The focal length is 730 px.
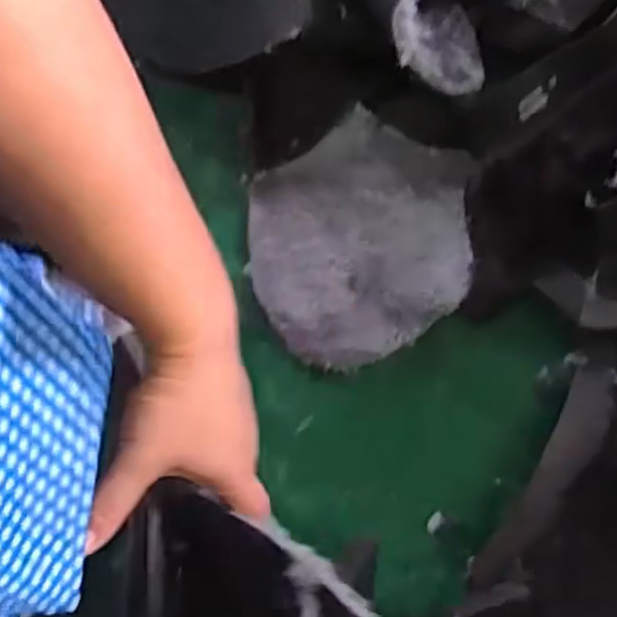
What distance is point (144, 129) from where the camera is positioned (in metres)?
0.310

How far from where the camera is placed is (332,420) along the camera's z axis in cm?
55.8

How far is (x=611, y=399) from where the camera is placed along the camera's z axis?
1.710 ft

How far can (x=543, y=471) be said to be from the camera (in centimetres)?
52.4

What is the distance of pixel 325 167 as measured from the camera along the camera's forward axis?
0.564 m

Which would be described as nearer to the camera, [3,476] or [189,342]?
[3,476]

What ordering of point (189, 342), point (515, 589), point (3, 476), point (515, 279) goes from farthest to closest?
point (515, 279) > point (515, 589) > point (189, 342) > point (3, 476)

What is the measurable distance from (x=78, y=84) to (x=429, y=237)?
0.322 m

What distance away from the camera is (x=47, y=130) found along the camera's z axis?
28.4cm

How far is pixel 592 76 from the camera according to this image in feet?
1.619

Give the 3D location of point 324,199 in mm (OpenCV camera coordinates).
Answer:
(12, -84, 561)

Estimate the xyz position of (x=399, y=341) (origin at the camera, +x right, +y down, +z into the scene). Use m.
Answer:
(0.067, 0.024, 0.535)

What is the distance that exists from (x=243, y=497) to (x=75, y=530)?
0.329 ft

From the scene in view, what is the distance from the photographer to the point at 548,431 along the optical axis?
53.6cm

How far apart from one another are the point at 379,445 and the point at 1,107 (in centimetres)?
36.9

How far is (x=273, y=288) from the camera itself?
0.548 m

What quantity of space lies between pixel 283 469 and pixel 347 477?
4.7 cm

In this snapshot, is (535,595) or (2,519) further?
(535,595)

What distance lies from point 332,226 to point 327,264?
3.1 cm

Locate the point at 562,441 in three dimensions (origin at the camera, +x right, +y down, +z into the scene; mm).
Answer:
(184, 96, 527)

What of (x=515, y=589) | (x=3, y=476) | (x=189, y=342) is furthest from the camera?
(x=515, y=589)

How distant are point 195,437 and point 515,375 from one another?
0.955 ft

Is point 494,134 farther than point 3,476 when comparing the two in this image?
Yes
